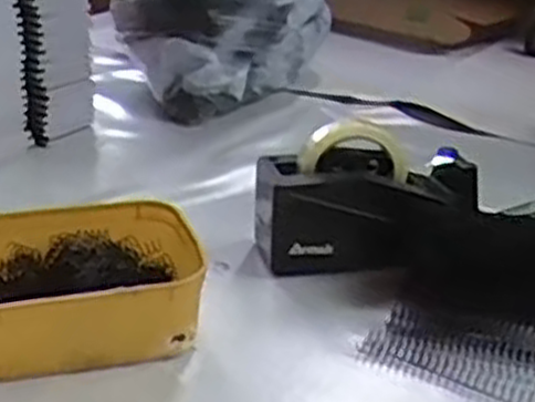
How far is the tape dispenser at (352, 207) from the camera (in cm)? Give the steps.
Edge pixels: (255, 197), (478, 197)
Actual span ≈ 20.7 cm
Span in the image = 478 - 255 = 223 px
Focal length ≈ 860 px
Depth = focal length · actual span / span in the image = 860 · 20.7 / 223 = 79.8 cm
